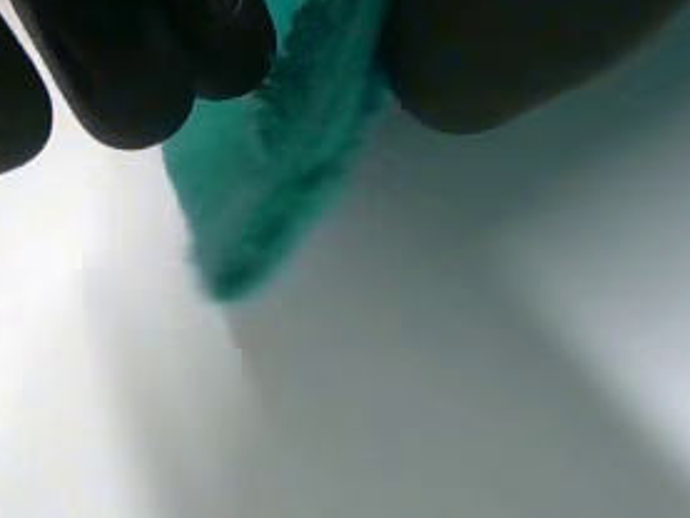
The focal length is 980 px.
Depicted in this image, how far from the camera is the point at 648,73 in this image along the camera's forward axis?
0.260m

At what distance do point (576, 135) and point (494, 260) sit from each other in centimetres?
4.3

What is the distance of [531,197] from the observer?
0.250 m

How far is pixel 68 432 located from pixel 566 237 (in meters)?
0.148

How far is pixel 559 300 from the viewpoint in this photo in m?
0.226

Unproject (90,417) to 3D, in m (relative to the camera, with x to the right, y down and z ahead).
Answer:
(-0.073, 0.045, 0.279)

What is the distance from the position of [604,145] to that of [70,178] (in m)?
0.218

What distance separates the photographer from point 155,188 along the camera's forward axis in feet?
1.131

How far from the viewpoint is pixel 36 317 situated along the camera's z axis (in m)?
0.326

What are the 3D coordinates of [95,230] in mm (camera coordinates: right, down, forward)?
(-89, -10, 345)

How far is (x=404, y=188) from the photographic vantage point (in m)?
0.277

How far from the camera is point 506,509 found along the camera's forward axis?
20.2 centimetres

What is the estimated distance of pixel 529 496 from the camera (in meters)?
0.201

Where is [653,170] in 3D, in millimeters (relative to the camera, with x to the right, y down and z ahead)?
(72, -21, 237)

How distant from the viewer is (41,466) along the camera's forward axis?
0.904ft
